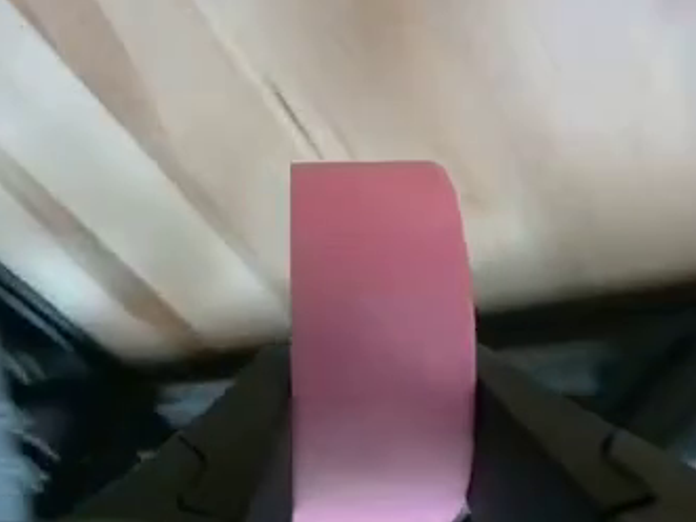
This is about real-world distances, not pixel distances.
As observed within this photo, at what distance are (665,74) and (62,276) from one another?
0.21m

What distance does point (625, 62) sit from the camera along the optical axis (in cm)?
14.9

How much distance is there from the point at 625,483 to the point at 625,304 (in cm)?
14.9

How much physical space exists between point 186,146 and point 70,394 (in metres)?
0.15

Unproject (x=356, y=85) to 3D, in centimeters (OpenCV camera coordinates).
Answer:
(0.2, -4.2, 16.6)

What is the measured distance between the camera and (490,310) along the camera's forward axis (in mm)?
220

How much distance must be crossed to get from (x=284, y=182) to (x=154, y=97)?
42 mm

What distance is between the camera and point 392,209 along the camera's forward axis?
10.0 cm

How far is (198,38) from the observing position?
0.16 meters

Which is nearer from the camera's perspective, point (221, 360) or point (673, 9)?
point (673, 9)

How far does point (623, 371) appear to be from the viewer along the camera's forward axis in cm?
19.4

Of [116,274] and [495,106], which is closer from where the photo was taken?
[495,106]

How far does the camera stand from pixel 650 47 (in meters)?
0.14

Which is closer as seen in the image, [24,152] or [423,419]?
[423,419]

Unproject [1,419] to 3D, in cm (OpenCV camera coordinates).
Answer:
(-13.7, 6.3, 26.3)

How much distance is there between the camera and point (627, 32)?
0.471 feet

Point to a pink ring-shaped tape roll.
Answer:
(377,346)

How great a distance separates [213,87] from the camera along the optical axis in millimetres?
174
